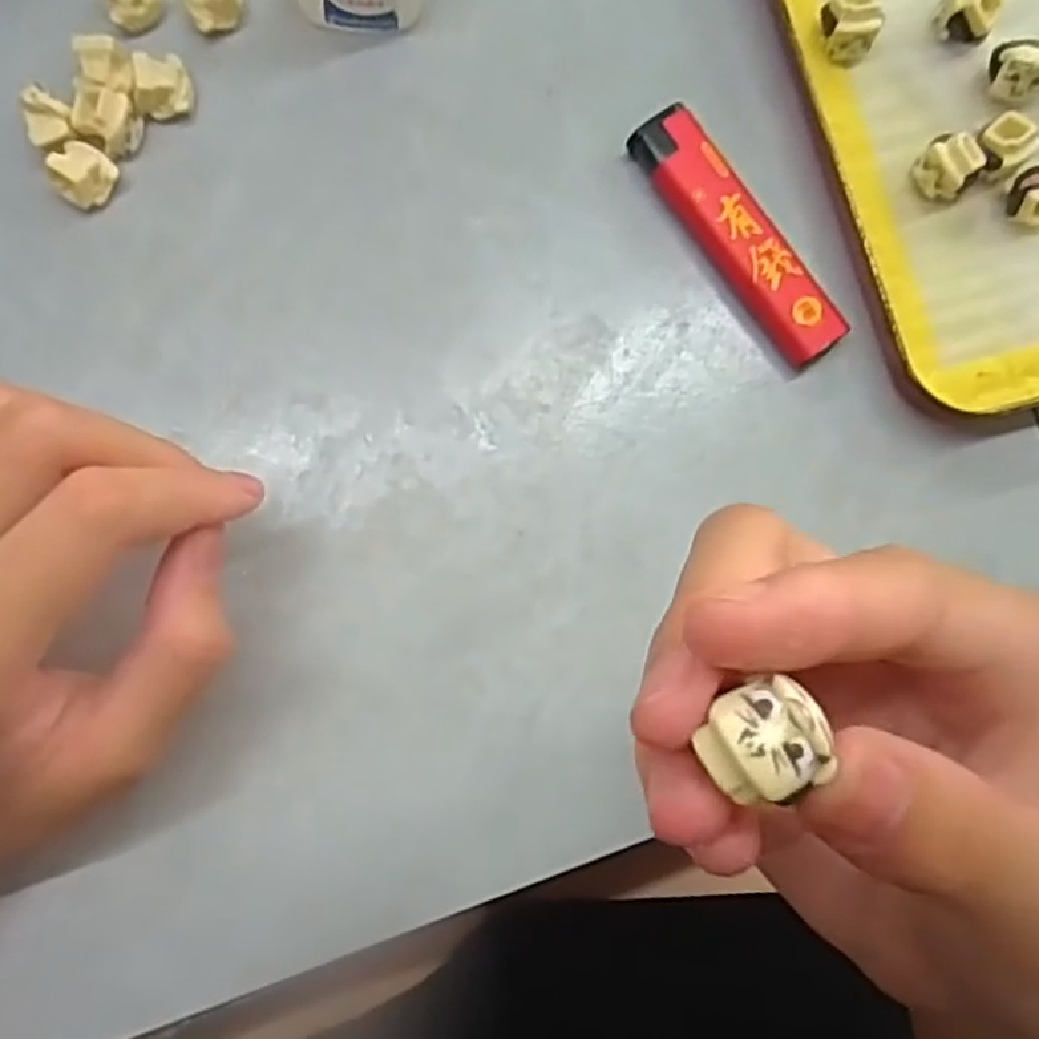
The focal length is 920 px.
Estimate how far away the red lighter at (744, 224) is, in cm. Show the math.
Opposite edges: (648, 119), (824, 353)
Physical size ~ 8.1 cm
Apparent size = sqrt((824 - 648)**2 + (353 - 119)**2) = 293 px
Distance = focal length * physical size / apparent size = 920 * 8.1 / 293 = 25.4 cm
